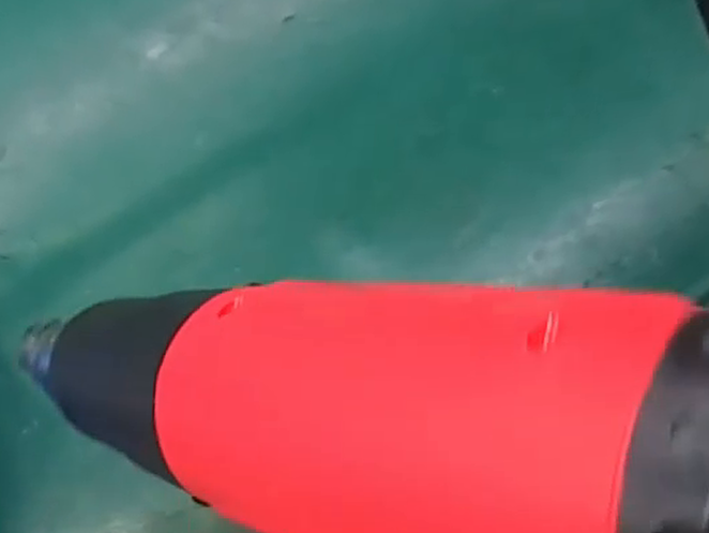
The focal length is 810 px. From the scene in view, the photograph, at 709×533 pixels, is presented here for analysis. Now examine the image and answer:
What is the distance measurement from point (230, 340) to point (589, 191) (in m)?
0.370

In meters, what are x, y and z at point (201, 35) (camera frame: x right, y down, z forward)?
(-0.106, -0.156, 0.565)

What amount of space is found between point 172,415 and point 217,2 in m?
0.424

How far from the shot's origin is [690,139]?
54.3 centimetres

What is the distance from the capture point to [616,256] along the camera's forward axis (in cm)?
51.5

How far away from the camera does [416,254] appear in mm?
512

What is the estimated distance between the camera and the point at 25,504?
1.455 feet

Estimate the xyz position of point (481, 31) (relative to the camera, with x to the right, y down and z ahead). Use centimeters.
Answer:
(8.2, -15.2, 54.8)

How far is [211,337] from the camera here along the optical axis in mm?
215

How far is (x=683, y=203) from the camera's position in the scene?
529mm

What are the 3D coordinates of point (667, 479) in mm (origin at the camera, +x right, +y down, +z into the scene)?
(49, 34, 126)

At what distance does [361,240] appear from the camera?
517mm

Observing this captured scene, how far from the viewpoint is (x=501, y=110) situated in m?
0.533

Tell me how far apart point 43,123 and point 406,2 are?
0.257 meters

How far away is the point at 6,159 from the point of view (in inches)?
20.80

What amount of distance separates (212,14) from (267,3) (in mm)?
38
